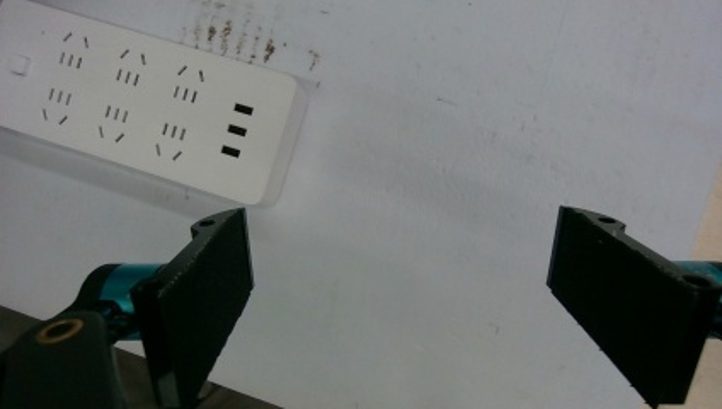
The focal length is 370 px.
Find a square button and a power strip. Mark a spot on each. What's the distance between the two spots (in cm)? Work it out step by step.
Square button: at (19, 62), depth ≈ 24.6 cm
Power strip: at (189, 115), depth ≈ 23.6 cm
Difference in the image plane ≈ 12.4 cm
Depth difference = 24.6 - 23.6 = 1.0 cm
Distance = sqrt(difference in the image plane^2 + depth difference^2) = sqrt(12.4^2 + 1.0^2) = 12.4 cm
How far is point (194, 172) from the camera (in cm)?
23.6
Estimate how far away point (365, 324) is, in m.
0.254
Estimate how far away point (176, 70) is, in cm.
23.8
